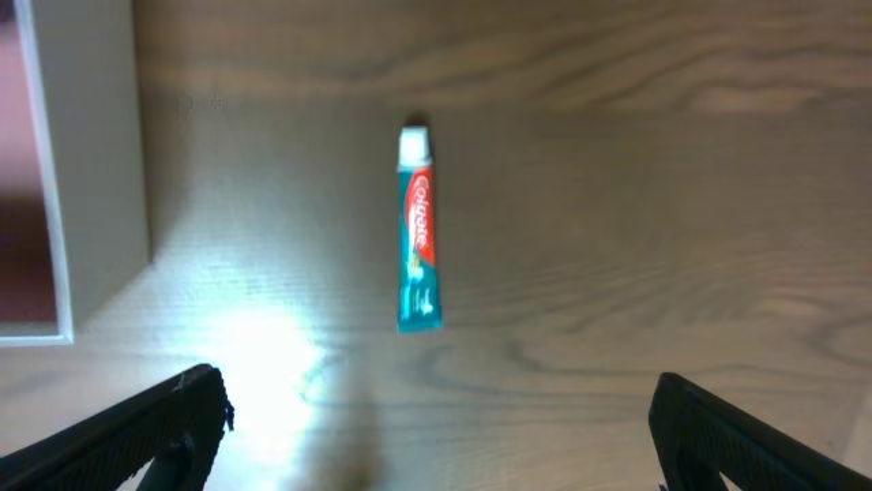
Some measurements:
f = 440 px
How much approach distance remains between the fingertips and the toothpaste tube at (418, 318)?
Answer: roughly 201 millimetres
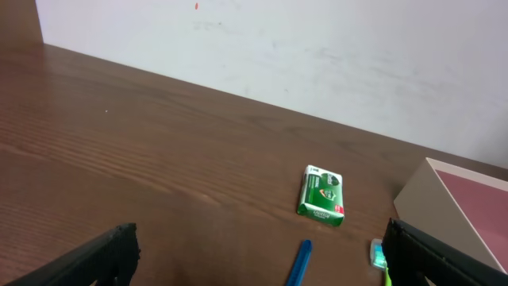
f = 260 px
How much approach distance remains between the fingertips and the green packet at (320, 205)?
Answer: roughly 190 millimetres
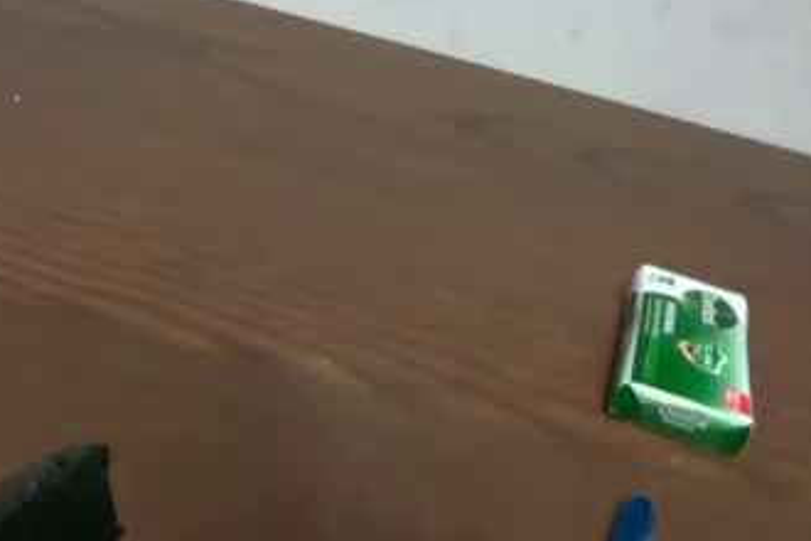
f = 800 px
How much approach distance remains between the fingertips and the green packet at (679, 384)?
Answer: roughly 193 millimetres
